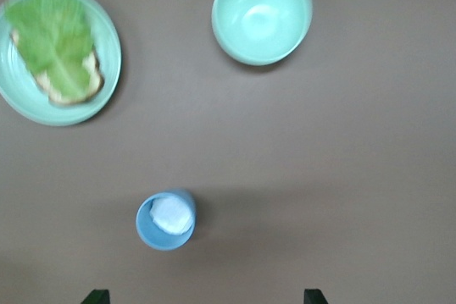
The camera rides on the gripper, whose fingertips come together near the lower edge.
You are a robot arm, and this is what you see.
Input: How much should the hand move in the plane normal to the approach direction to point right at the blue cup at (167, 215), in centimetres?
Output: 8.4 centimetres left, then 3.4 centimetres down
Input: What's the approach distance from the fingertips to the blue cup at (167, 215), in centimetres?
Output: 33.6 centimetres
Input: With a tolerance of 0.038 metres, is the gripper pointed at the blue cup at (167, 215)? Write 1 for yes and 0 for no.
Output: 0
